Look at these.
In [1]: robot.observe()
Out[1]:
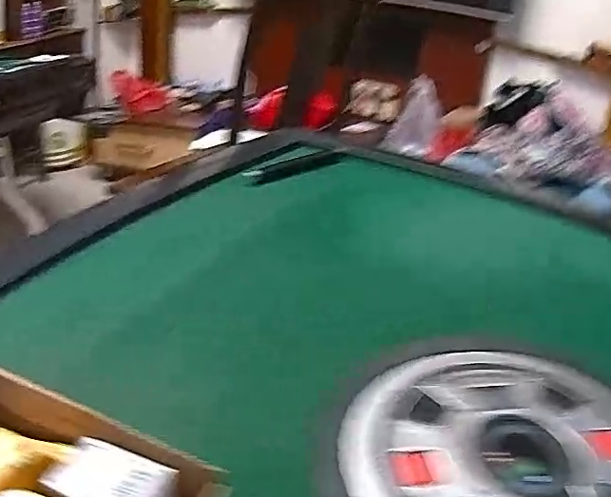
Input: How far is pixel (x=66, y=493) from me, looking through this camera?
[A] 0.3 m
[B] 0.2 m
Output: [B]
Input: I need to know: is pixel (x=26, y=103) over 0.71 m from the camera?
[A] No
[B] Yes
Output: [B]
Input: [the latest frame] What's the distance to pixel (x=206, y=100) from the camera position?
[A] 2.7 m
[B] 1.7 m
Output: [A]
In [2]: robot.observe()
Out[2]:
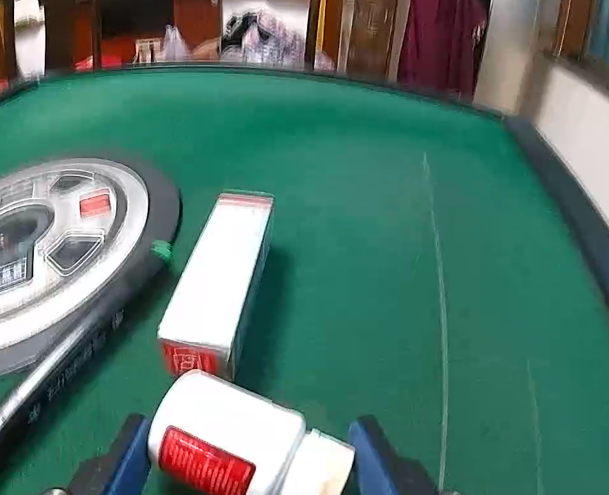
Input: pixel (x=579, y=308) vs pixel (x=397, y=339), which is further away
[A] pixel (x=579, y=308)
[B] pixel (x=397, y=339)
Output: [A]
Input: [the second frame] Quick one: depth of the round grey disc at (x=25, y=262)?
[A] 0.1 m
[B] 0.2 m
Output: [B]
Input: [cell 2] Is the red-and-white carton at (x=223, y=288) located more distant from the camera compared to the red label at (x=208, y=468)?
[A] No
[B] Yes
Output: [B]
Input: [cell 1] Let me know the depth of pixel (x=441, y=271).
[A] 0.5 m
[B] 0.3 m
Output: [A]
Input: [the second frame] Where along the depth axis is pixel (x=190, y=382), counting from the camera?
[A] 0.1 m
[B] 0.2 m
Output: [A]
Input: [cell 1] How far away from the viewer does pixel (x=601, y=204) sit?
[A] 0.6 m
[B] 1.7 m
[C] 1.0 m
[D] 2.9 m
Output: [B]
